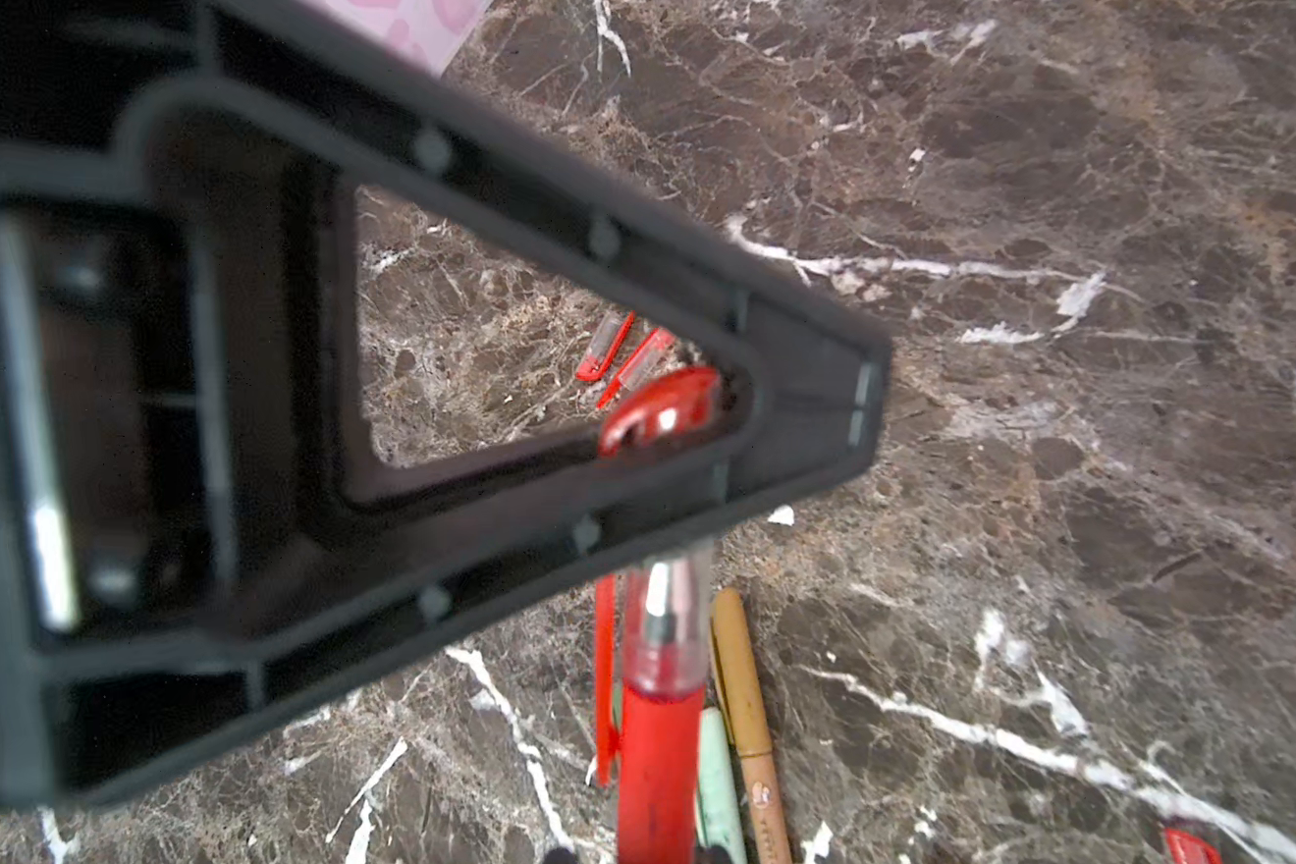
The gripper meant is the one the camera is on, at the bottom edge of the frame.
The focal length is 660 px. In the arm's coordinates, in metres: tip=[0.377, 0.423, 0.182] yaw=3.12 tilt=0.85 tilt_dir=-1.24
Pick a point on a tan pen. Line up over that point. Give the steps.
Tan pen: pixel (736, 676)
Going straight down, the gripper lands at: (631, 824)
Error right in the image ≈ -0.020 m, ignoring height (the point only appears right of the landing spot because of the viewpoint)
Error up in the image ≈ 0.021 m
Image right, in the arm's axes = (cos(yaw), sin(yaw)) = (cos(3.12), sin(3.12)) = (-1.000, 0.022)
Image up, in the arm's axes = (-sin(yaw), cos(yaw)) = (-0.022, -1.000)
Move = error right × image right + error up × image up = -0.020 × (-1.000, 0.022) + 0.021 × (-0.022, -1.000) = (0.020, -0.021) m
Target = tip + move = (0.377, 0.423) + (0.020, -0.021) = (0.397, 0.402) m
Length of the move = √(0.020² + (-0.021)²) = 0.029 m
Lined up before the move (within 0.02 m)? 0.029 ≥ 0.02, so no
